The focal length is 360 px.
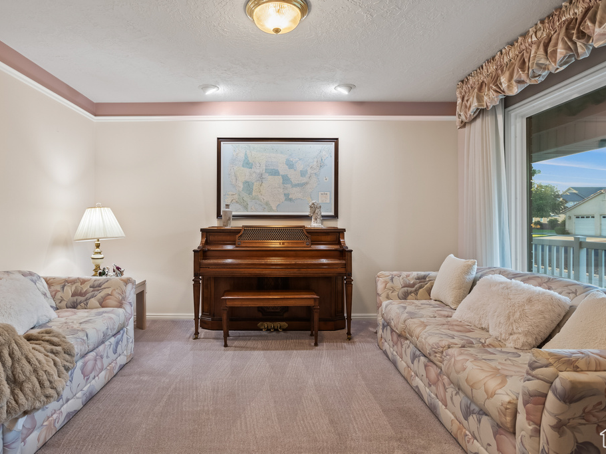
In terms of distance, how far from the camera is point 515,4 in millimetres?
2276

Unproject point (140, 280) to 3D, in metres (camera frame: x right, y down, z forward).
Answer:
(-1.83, 0.60, 3.99)

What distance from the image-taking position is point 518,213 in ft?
10.5

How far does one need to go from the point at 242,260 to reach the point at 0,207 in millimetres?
1900

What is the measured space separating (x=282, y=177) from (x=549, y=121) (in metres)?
2.44

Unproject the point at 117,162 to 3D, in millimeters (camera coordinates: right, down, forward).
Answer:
(-2093, -726, 3977)

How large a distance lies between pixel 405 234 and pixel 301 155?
146 cm

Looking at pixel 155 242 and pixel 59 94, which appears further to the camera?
pixel 155 242

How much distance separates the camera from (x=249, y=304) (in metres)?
3.15

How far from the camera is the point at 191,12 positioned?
7.48 feet

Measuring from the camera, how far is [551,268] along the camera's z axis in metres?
2.93

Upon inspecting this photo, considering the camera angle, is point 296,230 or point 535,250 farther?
point 296,230

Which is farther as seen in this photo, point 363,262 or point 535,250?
point 363,262

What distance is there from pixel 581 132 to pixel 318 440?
107 inches

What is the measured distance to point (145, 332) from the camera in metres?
3.55

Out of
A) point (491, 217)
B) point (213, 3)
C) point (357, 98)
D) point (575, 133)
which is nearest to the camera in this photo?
point (213, 3)

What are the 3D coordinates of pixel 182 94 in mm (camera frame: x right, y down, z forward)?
(-1264, -1393, 3725)

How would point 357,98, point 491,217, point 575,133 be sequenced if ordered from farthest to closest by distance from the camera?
point 357,98 → point 491,217 → point 575,133

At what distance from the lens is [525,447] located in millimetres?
1300

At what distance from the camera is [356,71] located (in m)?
3.23

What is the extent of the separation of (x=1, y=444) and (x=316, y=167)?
3301 millimetres

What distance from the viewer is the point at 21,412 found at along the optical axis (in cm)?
146

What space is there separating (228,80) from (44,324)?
2.51 metres
